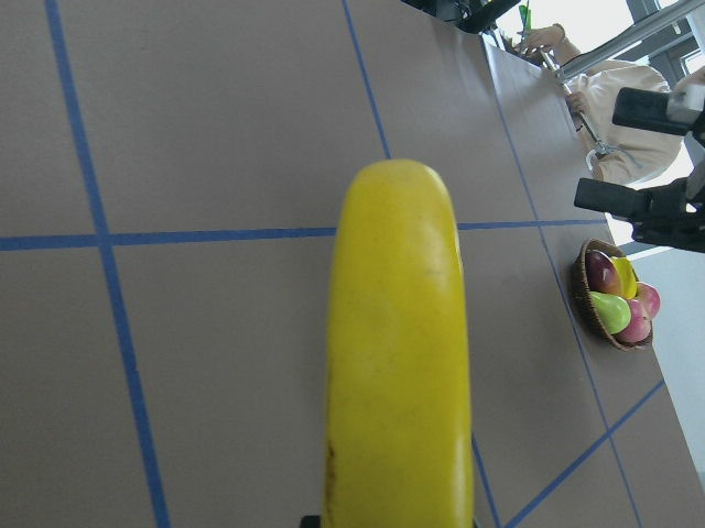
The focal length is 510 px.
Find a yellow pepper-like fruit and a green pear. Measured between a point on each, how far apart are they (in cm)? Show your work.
Yellow pepper-like fruit: pixel (398, 462), depth ≈ 12.3 cm
Green pear: pixel (613, 308), depth ≈ 94.1 cm
Offset in the image plane ≈ 47.0 cm
Depth offset = 94.1 - 12.3 = 81.8 cm
Total distance = √(offset in the image plane² + depth offset²) = √(47.0² + 81.8²) = 94.3 cm
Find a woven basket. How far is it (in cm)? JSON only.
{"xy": [578, 277], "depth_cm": 96.1}
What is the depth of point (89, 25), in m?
0.444
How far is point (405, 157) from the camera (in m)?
0.721
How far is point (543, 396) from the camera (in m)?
0.794
